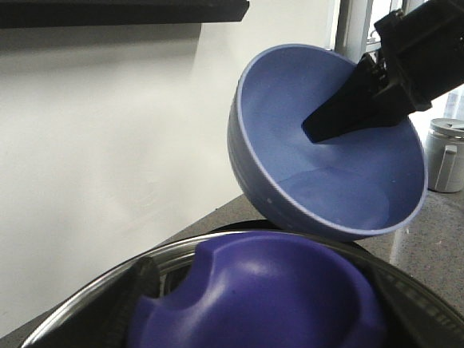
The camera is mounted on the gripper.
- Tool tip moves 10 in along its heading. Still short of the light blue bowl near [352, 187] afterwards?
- no
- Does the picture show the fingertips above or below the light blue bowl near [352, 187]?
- The fingertips appear below the light blue bowl near [352, 187] in the picture.
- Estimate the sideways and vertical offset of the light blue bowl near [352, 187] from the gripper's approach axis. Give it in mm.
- The gripper should go 79 mm right and 45 mm down.
